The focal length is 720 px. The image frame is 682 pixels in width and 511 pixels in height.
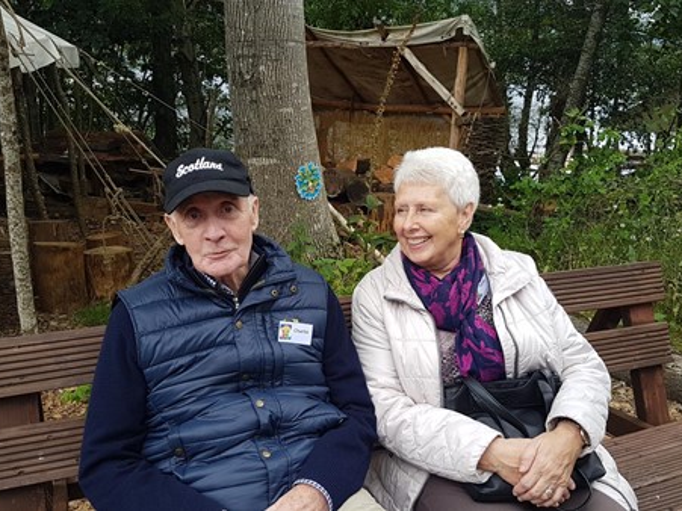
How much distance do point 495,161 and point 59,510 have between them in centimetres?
924

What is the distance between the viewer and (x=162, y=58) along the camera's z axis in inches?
561

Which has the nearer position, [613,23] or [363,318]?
[363,318]

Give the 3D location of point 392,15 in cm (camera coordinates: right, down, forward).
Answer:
(93, -431, 1296)

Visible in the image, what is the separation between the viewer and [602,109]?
42.5 feet

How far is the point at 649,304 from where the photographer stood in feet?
10.1

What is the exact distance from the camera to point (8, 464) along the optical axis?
2137 millimetres

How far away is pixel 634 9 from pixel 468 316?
9.50m

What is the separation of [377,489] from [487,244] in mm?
908

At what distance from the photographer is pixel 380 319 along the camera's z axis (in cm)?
232

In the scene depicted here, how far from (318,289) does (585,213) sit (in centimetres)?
392

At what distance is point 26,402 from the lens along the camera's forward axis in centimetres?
221

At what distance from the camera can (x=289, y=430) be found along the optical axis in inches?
83.1

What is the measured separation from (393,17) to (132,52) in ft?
16.8

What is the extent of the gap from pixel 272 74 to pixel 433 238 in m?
2.42

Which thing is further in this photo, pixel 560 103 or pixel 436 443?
pixel 560 103

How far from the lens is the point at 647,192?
17.1 ft

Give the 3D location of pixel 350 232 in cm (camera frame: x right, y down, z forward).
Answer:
(6, -16, 502)

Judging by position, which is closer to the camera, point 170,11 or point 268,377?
point 268,377

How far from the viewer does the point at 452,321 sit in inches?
90.4

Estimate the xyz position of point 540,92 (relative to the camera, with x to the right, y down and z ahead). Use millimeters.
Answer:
(4067, -3311, 14625)
